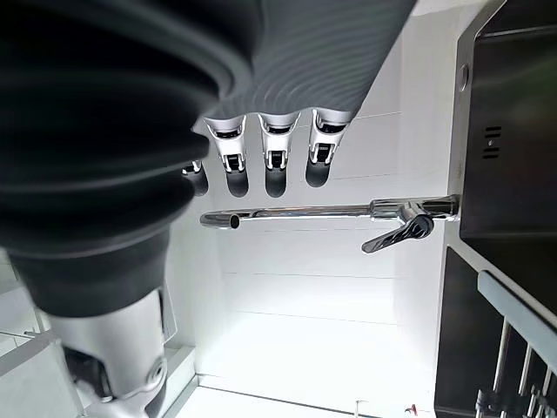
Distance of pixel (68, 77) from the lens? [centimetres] 4.3
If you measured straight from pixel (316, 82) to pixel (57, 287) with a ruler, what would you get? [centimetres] 8.2
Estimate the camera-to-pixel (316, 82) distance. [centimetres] 8.1
